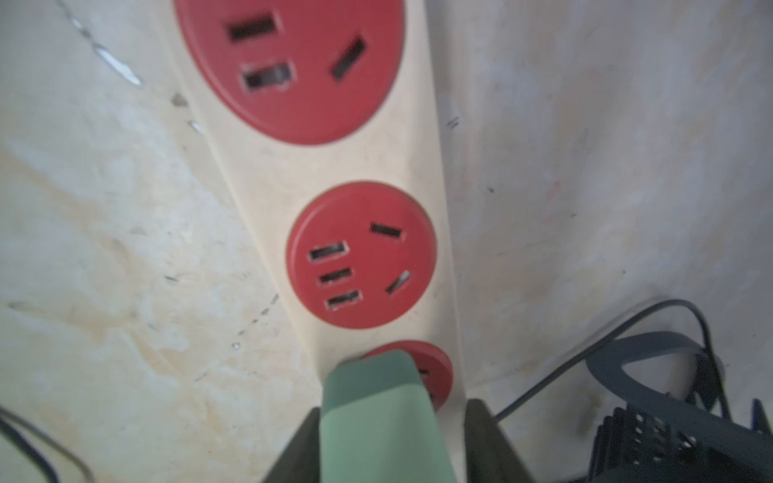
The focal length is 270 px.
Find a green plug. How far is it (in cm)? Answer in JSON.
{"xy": [377, 417], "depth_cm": 6.6}
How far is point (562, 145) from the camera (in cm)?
9.4
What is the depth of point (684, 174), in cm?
10.8
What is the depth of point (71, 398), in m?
0.103
